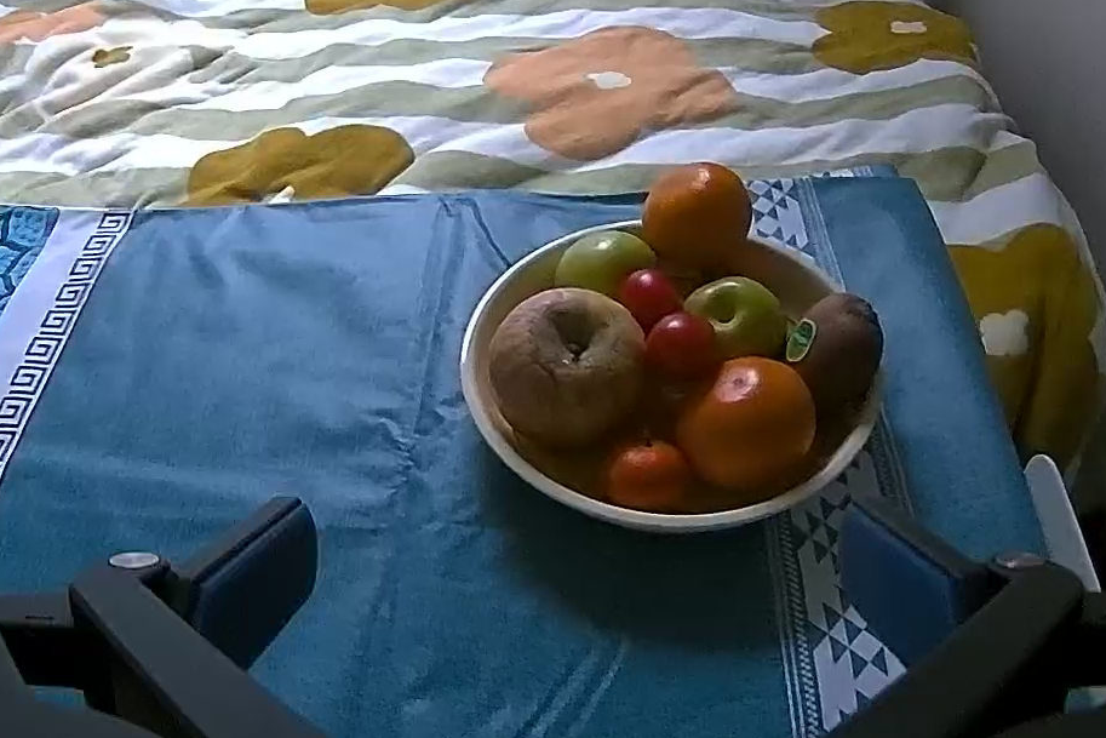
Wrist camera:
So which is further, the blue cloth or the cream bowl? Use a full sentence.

Of the blue cloth and the cream bowl, the one farther from the camera is the blue cloth.

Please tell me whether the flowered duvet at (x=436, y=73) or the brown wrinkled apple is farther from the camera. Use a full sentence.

From the camera's viewpoint, the farther of the flowered duvet and the brown wrinkled apple is the flowered duvet.

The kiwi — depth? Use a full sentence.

In camera coordinates, the kiwi has a depth of 396 mm.

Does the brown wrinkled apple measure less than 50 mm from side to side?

no

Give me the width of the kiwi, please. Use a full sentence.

Side to side, the width of the kiwi is about 43 mm.

